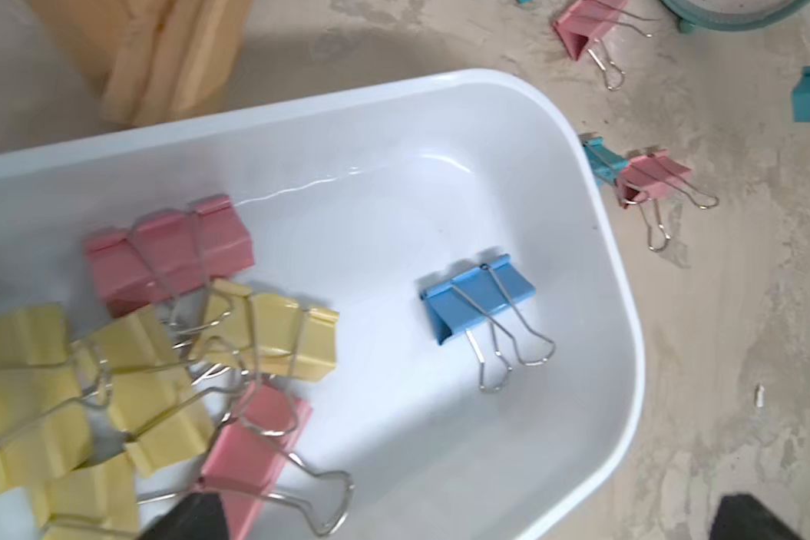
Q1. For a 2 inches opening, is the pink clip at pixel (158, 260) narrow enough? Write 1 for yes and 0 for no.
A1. 1

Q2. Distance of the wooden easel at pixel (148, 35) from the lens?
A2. 6.4 inches

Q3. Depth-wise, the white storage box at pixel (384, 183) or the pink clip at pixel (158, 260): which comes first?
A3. the pink clip

